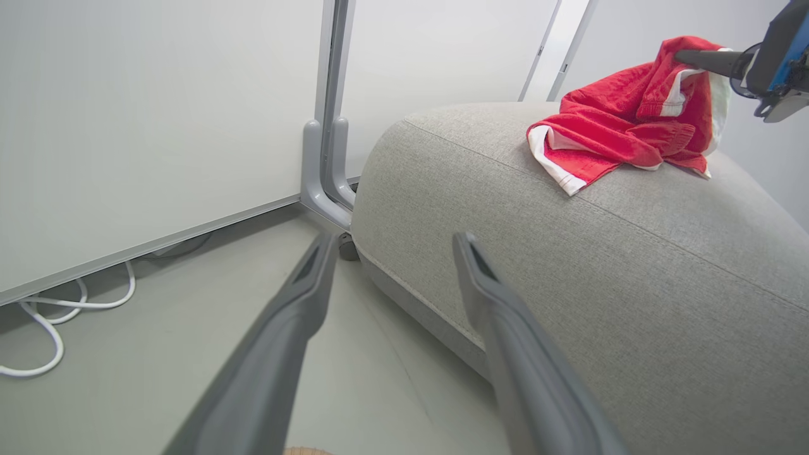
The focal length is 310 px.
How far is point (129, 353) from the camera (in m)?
0.40
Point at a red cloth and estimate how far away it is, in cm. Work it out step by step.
Location: (641, 119)
Edges: (528, 128), (727, 102)
Span in pixels = sqrt((727 - 528)^2 + (128 - 102)^2) = 201 px
Real span ≈ 21.6 cm
Distance from the camera = focal length * real span / span in pixels = 310 * 21.6 / 201 = 33.3 cm
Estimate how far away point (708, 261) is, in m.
0.25
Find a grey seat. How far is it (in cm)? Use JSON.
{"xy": [653, 264], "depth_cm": 26.2}
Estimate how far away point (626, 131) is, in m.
0.35
